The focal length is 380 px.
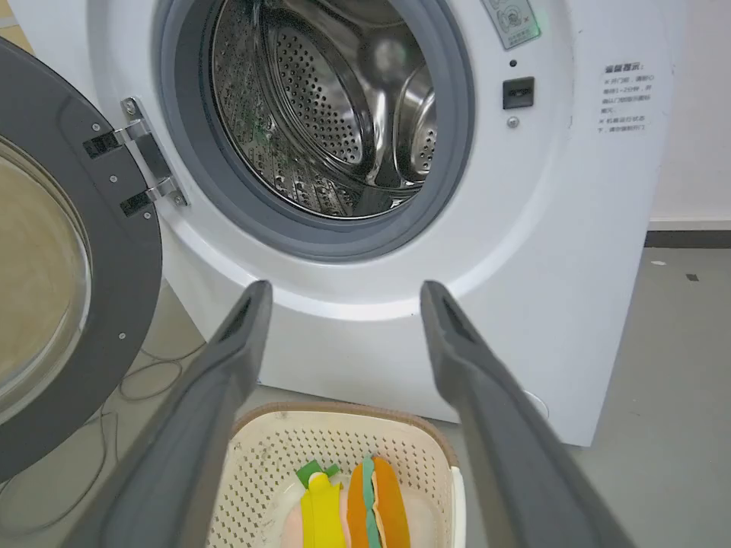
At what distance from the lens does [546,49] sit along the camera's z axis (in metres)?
0.269

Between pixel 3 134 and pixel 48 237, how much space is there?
4.11 inches

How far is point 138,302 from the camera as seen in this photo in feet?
1.465

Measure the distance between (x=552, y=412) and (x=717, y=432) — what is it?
248 mm

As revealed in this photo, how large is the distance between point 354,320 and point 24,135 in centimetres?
40.2

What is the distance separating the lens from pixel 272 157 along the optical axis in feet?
2.300

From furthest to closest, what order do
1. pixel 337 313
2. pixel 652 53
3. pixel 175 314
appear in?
pixel 175 314, pixel 337 313, pixel 652 53

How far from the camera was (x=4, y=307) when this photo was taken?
34.1 centimetres

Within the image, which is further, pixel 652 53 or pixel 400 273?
pixel 400 273

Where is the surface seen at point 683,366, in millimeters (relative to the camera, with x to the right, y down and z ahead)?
(496, 145, 604)

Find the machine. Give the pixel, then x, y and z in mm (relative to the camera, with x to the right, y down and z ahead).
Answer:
[538,229], at (151, -39, 338)

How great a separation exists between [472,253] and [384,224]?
9.7 centimetres

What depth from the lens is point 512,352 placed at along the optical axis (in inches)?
17.28

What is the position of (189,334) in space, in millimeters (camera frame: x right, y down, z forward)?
(-452, 156, 937)

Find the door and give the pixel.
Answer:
(105, 229)

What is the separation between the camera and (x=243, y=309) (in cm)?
9.9

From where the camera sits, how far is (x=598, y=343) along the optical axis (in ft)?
1.294

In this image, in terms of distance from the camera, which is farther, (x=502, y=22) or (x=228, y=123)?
(x=228, y=123)

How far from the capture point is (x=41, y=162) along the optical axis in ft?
1.118
